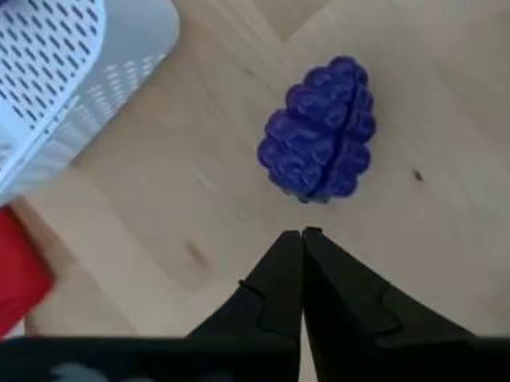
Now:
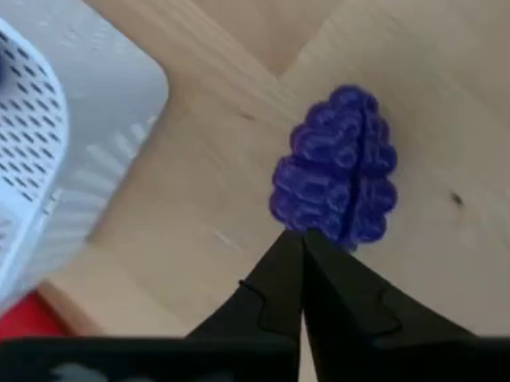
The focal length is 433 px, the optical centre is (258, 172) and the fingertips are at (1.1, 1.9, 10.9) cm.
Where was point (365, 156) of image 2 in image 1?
[351, 119]
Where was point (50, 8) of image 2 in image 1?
out of view
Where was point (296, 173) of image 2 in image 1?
[288, 124]
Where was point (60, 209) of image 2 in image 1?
[68, 119]
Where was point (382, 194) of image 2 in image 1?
[358, 157]
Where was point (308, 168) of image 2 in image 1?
[300, 121]
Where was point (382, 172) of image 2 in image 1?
[361, 138]
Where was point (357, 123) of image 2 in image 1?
[349, 89]
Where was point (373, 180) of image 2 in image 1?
[353, 142]
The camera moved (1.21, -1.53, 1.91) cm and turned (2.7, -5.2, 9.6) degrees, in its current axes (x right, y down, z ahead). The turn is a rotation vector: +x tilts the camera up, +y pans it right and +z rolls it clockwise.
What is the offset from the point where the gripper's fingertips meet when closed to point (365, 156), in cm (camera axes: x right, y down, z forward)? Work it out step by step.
Match in image 1: (351, 119)
Lens distortion: small
Without the rotation = (351, 119) rotated by (-2.7, 5.2, -9.6) degrees = (383, 120)
Shift in y = 120 - 156 = -36 px
Pixels from centre = 120 - 172 = -52 px
Depth = (focal length × move down - pixels from centre × move ahead) / shift = (433 × (-1.53) - (-52) × 1.91) / (-36) = (-662.49 - (-99.32)) / (-36) = -563.17 / (-36) = 15.6 cm
Right of the camera = (x - centre x) × depth / focal length = (365 - 258) × 15.6 / 433 = 3.9 cm
Down from the camera = (y - centre y) × depth / focal length = (156 - 172) × 15.6 / 433 = -0.6 cm
Offset = (right, down, depth) - fingertips = (3.9, -0.6, 15.6) - (1.1, 1.9, 10.9) = (2.8, -2.5, 4.7) cm
Would closing now pinch that exact spot? no
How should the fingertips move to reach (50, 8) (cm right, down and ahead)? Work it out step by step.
Match in image 1: out of view, so can't triangulate
Estimated depth ≈ 16.7 cm
Right of the camera = (x - centre x) × depth / focal length = (50 - 258) × 16.7 / 433 = -8.0 cm
Down from the camera = (y - centre y) × depth / focal length = (8 - 172) × 16.7 / 433 = -6.3 cm
Offset = (right, down, depth) - fingertips = (-8.0, -6.3, 16.7) - (1.1, 1.9, 10.9) = (-9.1, -8.2, 5.8) cm
Would closing now pinch that exact spot? no
